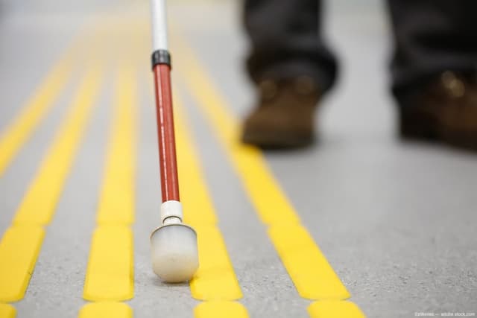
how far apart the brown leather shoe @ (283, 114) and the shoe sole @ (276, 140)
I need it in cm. around 3.5 centimeters
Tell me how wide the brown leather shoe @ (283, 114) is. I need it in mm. around 111 millimeters
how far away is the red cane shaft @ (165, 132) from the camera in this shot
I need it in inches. around 32.0 inches
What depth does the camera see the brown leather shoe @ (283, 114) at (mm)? around 1215 millimeters
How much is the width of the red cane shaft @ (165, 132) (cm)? around 1.3 centimeters
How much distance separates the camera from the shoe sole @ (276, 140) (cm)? around 122.4 centimeters
